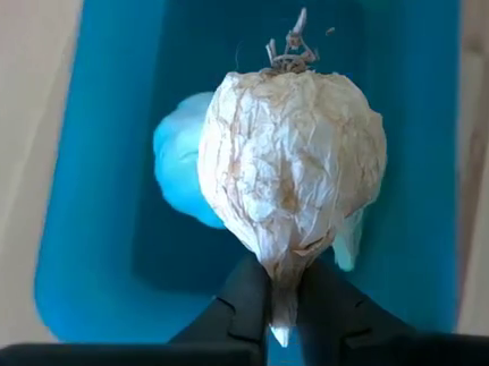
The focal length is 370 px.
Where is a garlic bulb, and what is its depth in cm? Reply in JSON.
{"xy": [292, 159], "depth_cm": 8.6}
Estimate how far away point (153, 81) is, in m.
0.181
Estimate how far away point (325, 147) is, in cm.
8.6
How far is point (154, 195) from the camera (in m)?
0.175
